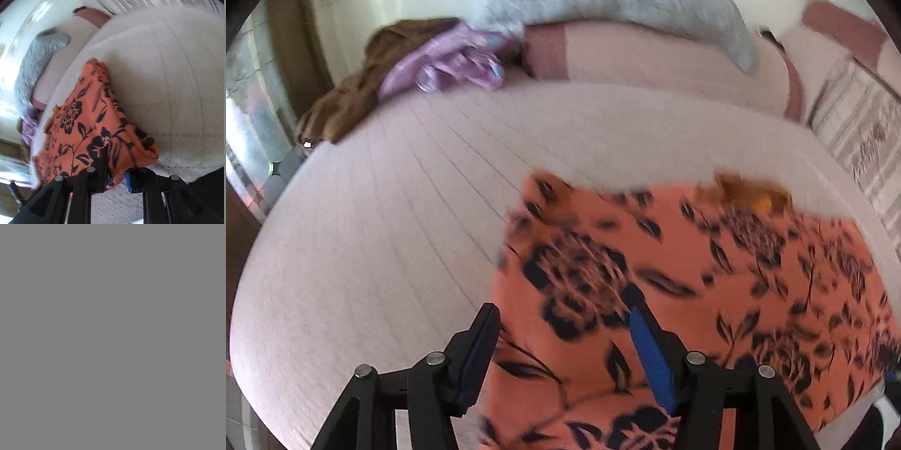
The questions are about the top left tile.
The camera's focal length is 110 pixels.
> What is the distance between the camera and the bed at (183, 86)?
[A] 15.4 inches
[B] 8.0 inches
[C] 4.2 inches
[C] 4.2 inches
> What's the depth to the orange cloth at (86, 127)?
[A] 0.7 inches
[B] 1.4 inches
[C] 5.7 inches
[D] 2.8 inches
[C] 5.7 inches
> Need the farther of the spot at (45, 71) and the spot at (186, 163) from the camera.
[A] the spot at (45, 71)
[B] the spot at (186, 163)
[A] the spot at (45, 71)
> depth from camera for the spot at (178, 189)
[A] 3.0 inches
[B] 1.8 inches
[B] 1.8 inches
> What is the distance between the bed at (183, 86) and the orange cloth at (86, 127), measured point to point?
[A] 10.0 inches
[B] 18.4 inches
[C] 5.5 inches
[C] 5.5 inches
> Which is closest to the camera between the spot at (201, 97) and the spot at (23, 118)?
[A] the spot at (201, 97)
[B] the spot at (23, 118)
[A] the spot at (201, 97)
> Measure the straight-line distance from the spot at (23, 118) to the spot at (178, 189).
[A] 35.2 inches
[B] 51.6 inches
[A] 35.2 inches
